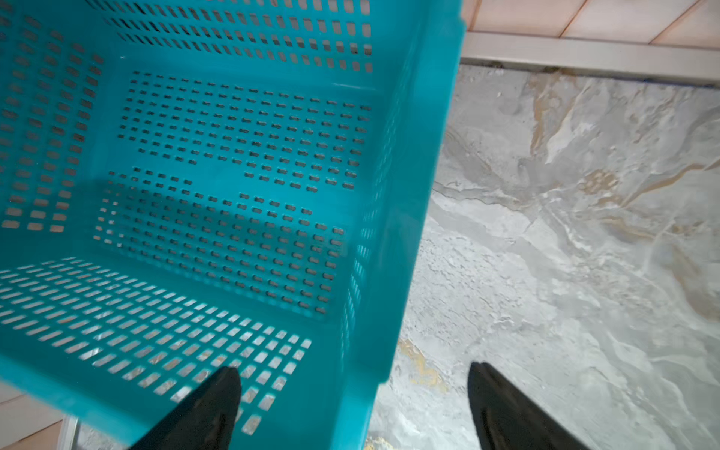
The depth of the surface at column 581, row 97 is 7.1 in.
In the depth comparison of the surface at column 590, row 189 and the surface at column 224, row 174, the closer one is the surface at column 590, row 189.
The surface at column 96, row 200 lies at a distance from the surface at column 476, row 147 of about 13.9 in.
The distance from the camera to the surface at column 306, row 110 comes out to 8.5 in.
